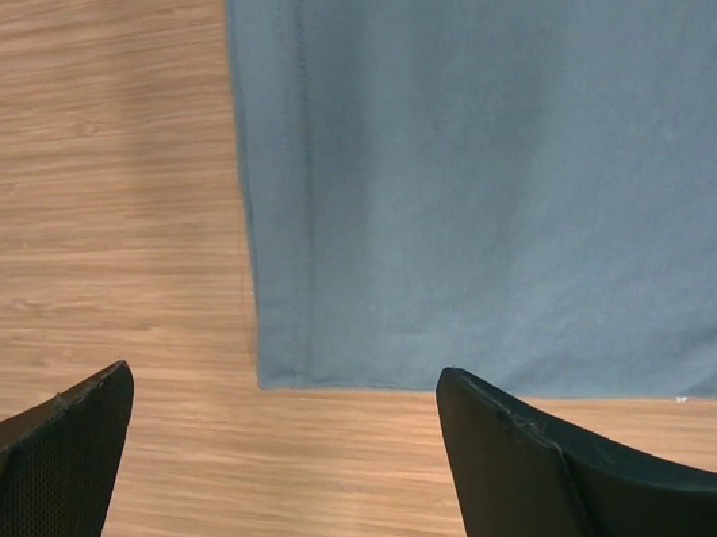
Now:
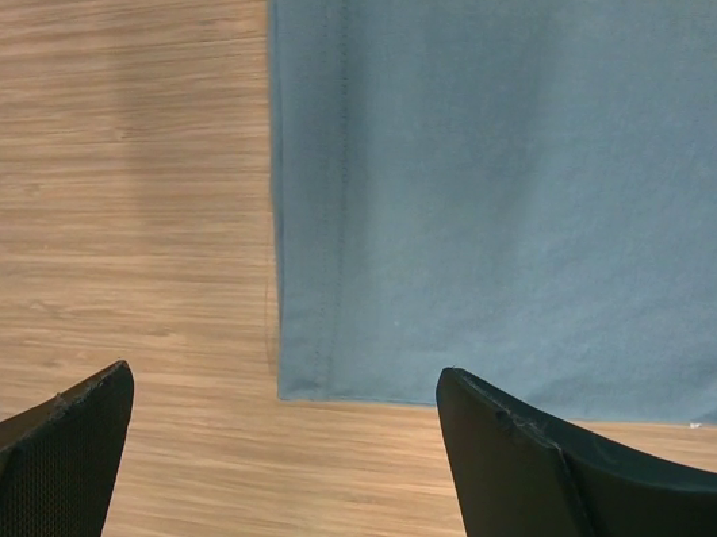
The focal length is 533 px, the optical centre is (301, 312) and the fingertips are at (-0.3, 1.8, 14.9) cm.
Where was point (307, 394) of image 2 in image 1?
[287, 382]
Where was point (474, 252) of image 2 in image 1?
[443, 230]
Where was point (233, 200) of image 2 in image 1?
[203, 190]
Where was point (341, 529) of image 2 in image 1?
[333, 520]
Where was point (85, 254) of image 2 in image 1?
[64, 252]
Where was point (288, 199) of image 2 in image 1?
[255, 186]
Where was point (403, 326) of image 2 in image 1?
[379, 309]
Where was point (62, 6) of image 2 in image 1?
[25, 3]
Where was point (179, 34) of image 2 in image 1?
[138, 25]
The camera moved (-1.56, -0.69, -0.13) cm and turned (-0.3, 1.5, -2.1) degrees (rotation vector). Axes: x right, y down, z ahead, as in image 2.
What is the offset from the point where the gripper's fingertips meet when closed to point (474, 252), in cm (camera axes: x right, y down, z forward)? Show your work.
In image 1: (443, 230)
Lens distortion: small
Corrected for the turn = (443, 230) rotated by (0.3, -1.5, 2.1) degrees = (431, 233)
Disparity in x = 431 − 474 = -43 px
Pixels from centre = 431 − 301 = 130 px
Depth = (focal length × move right − pixels from centre × move ahead) ÷ disparity = (533 × (-1.56) − 130 × (-0.13)) ÷ (-43) = (-831.48 − (-16.9)) ÷ (-43) = -814.58 ÷ (-43) = 18.9 cm
Right of the camera = (x − centre x) × depth ÷ focal length = (474 − 301) × 18.9 ÷ 533 = 6.1 cm
Down from the camera = (y − centre y) × depth ÷ focal length = (252 − 312) × 18.9 ÷ 533 = -2.1 cm
From the fingertips = (right, down, depth) − fingertips = (6.1, -2.1, 18.9) − (-0.3, 1.8, 14.9) = (6.4, -3.9, 4.0) cm
Would the fingertips close on that exact spot? no
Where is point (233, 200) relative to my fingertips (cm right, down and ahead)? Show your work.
In image 1: (203, 190)
Lens distortion: small
Corrected for the turn = (203, 190) rotated by (0.3, -1.5, 2.1) degrees = (193, 183)
Disparity in x = 193 − 233 = -40 px
Pixels from centre = 193 − 301 = -108 px
Depth = (focal length × move right − pixels from centre × move ahead) ÷ disparity = (533 × (-1.56) − (-108) × (-0.13)) ÷ (-40) = (-831.48 − 14.04) ÷ (-40) = -845.52 ÷ (-40) = 21.1 cm
Right of the camera = (x − centre x) × depth ÷ focal length = (233 − 301) × 21.1 ÷ 533 = -2.7 cm
Down from the camera = (y − centre y) × depth ÷ focal length = (200 − 312) × 21.1 ÷ 533 = -4.4 cm
From the fingertips = (right, down, depth) − fingertips = (-2.7, -4.4, 21.1) − (-0.3, 1.8, 14.9) = (-2.4, -6.2, 6.2) cm
Would the fingertips close on that exact spot? no
